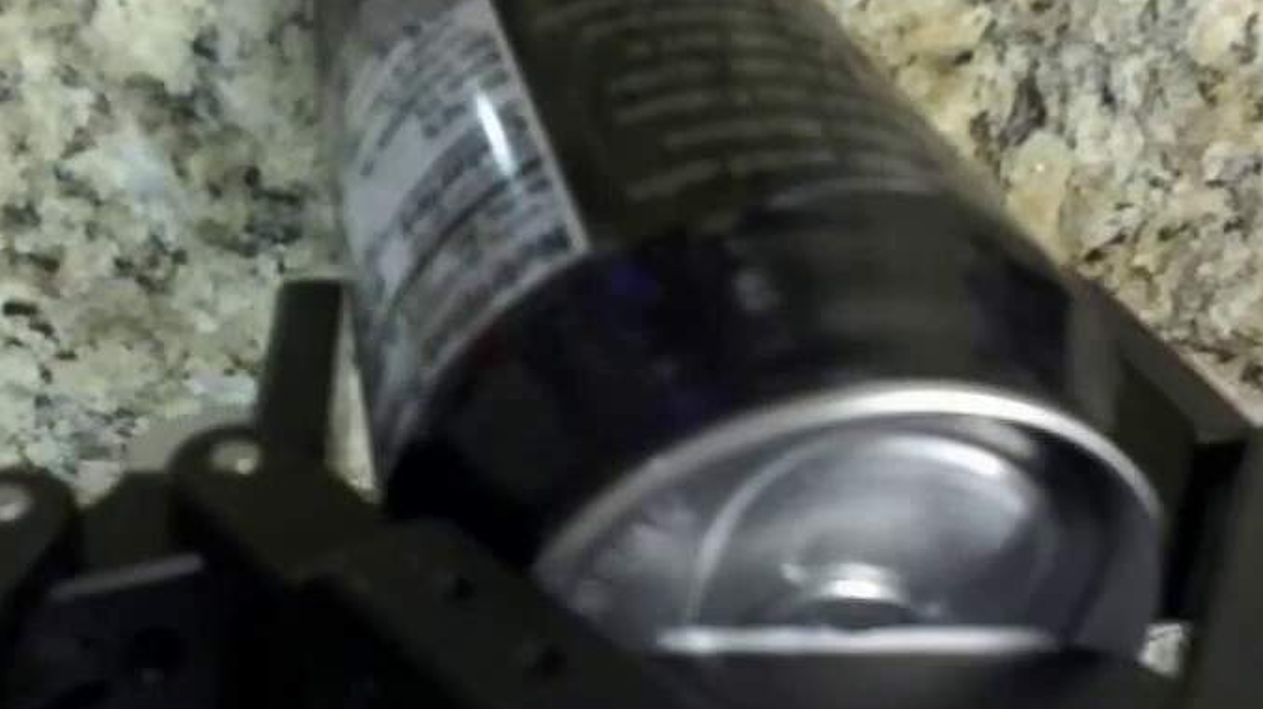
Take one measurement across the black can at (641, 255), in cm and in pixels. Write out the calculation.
Physical size ≈ 5.9 cm
Edge pixels: (353, 292), (1001, 209)
Apparent size = √((1001 - 353)² + (292 - 209)²) = 653 px
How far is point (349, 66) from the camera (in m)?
0.162
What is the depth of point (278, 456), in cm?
11.7
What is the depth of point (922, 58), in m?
0.223
